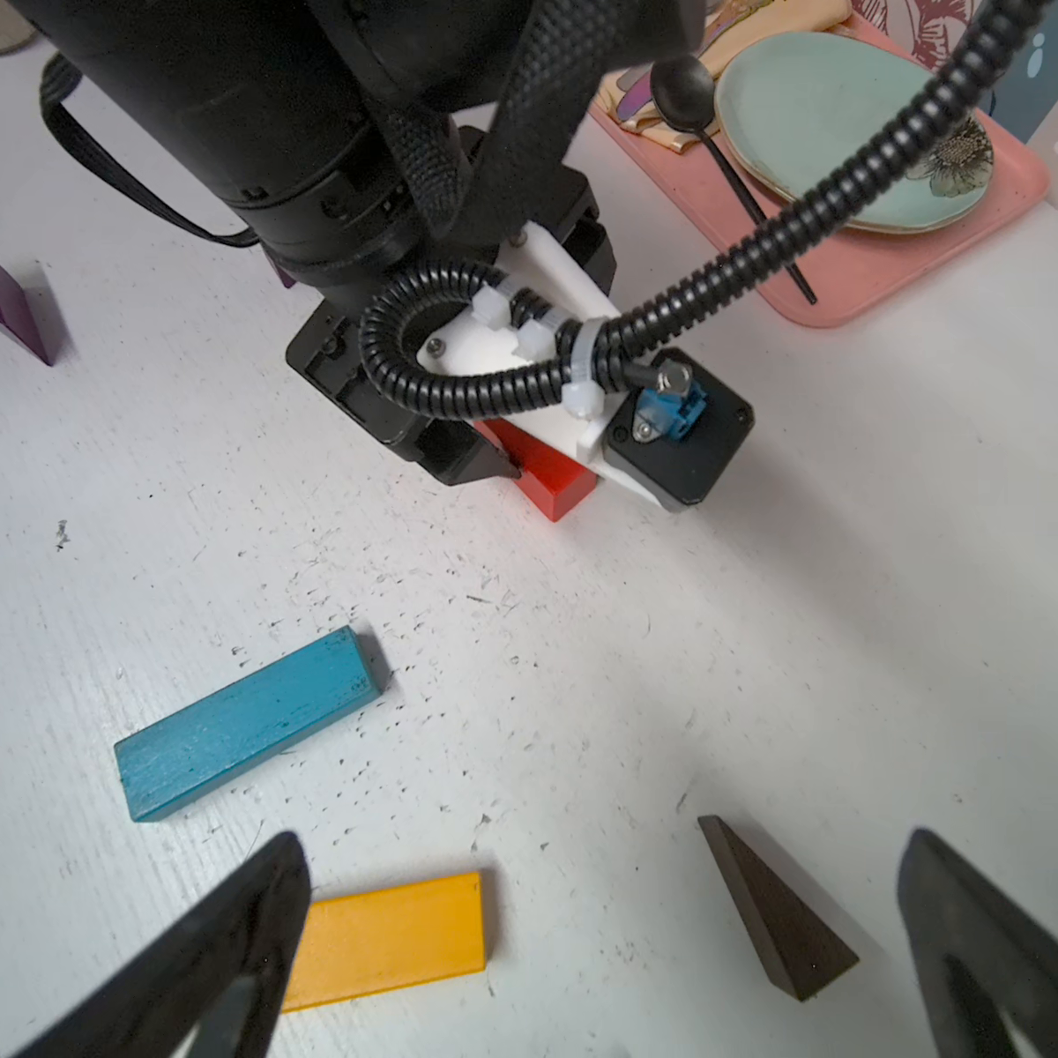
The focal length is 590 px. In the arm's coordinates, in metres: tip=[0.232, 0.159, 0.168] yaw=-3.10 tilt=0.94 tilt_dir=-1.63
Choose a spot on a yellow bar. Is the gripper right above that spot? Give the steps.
Yellow bar: at (395, 938)
Going straight down, the gripper lands at: (556, 854)
Error right in the picture ≈ -0.056 m
Error up in the picture ≈ -0.025 m
Picture right, in the arm's axes = (cos(yaw), sin(yaw)) = (cos(-3.10), sin(-3.10)) = (-0.999, -0.042)
Picture up, in the arm's axes = (-sin(yaw), cos(yaw)) = (0.042, -0.999)
Move = error right · picture right + error up · picture up = -0.056 · (-0.999, -0.042) + (-0.025) · (0.042, -0.999) = (0.055, 0.027) m
New position = tip + move = (0.232, 0.159) + (0.055, 0.027) = (0.287, 0.186) m
Distance to move = √(0.055² + 0.027²) = 0.061 m
Lined up (within 0.02 m)? 0.061 ≥ 0.02, so no
